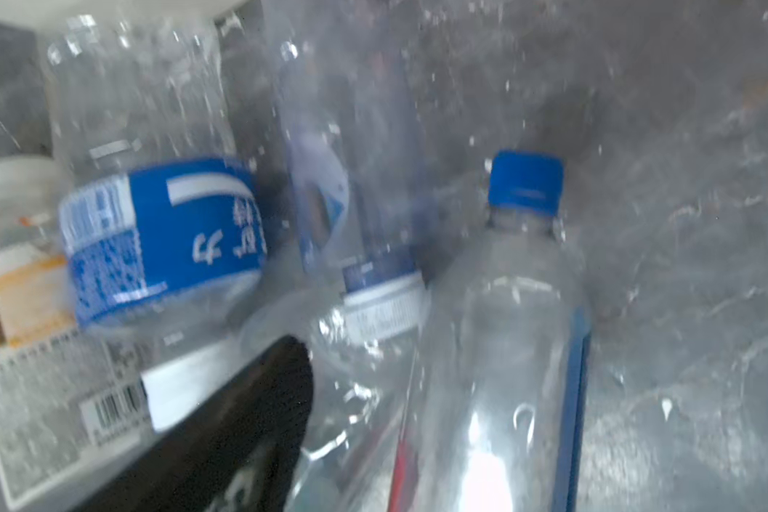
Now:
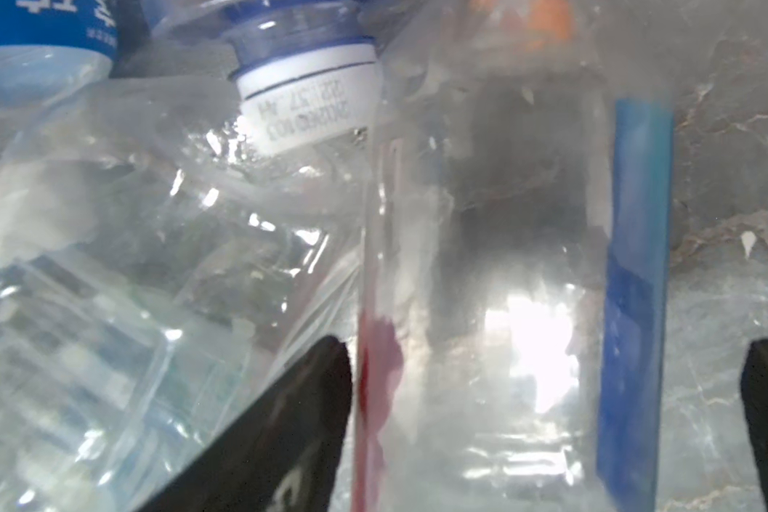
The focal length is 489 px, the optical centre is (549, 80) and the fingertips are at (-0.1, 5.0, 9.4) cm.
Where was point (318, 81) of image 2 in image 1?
[391, 302]
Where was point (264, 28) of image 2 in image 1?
[363, 270]
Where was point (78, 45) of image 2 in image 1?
[253, 268]
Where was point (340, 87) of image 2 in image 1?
[402, 305]
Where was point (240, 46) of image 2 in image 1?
[347, 275]
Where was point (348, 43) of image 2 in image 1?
[407, 273]
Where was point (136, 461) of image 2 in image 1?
out of view
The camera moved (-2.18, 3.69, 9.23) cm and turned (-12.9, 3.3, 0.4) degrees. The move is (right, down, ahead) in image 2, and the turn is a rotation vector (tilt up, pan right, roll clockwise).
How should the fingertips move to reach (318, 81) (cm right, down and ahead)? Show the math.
In image 1: (391, 302)
Lens distortion: small, but non-square pixels can throw off triangulation
Depth ≈ 11.1 cm
Right of the camera = (x − centre x) × depth / focal length = (318 − 549) × 11.1 / 489 = -5.2 cm
Down from the camera = (y − centre y) × depth / focal length = (81 − 80) × 11.1 / 489 = 0.0 cm
Offset = (right, down, depth) − fingertips = (-5.2, 0.0, 11.1) − (-0.1, 5.0, 9.4) = (-5.1, -5.0, 1.7) cm
Between the fingers? no
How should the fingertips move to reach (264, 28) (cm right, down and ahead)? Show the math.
In image 1: (363, 270)
Lens distortion: small, but non-square pixels can throw off triangulation
Depth ≈ 10.9 cm
Right of the camera = (x − centre x) × depth / focal length = (264 − 549) × 10.9 / 489 = -6.4 cm
Down from the camera = (y − centre y) × depth / focal length = (28 − 80) × 10.9 / 489 = -1.2 cm
Offset = (right, down, depth) − fingertips = (-6.4, -1.2, 10.9) − (-0.1, 5.0, 9.4) = (-6.3, -6.2, 1.5) cm
Between the fingers? no
